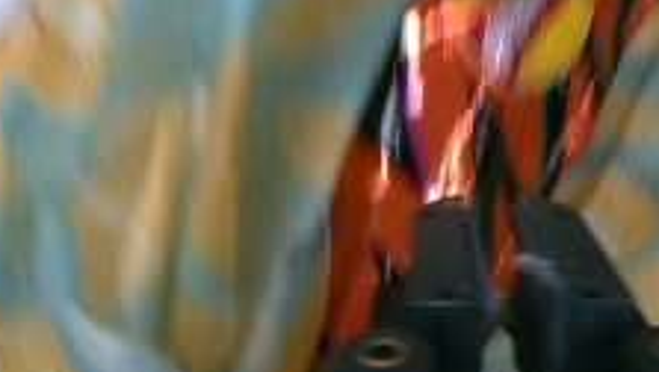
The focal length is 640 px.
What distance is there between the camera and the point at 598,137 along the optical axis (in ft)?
0.694

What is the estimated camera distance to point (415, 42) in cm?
19.6

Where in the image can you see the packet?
(465, 101)

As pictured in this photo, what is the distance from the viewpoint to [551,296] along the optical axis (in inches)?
3.06

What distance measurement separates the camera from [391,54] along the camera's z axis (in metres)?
0.197

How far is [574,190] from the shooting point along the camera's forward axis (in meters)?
0.207

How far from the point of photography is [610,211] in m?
0.202

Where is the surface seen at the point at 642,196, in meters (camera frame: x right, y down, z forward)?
(0.105, 0.003, 0.201)

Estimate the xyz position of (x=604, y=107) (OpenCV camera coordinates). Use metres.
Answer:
(0.096, -0.028, 0.213)

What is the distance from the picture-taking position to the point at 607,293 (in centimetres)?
7.4

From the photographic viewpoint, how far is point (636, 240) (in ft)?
0.642
